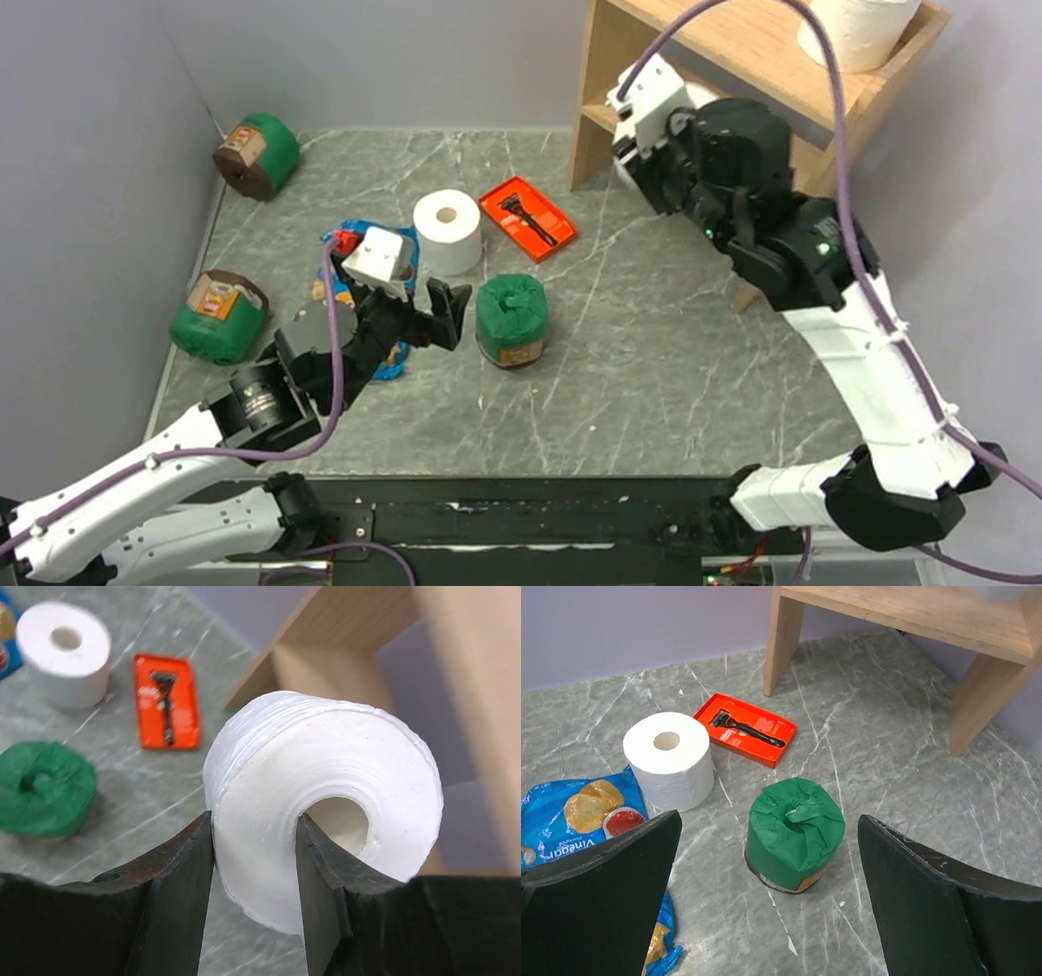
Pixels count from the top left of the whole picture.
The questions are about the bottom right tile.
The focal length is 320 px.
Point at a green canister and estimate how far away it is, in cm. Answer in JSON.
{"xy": [795, 837], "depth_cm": 35.3}
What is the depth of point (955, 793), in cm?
55.7
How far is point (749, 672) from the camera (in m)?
0.685
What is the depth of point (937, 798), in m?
0.547
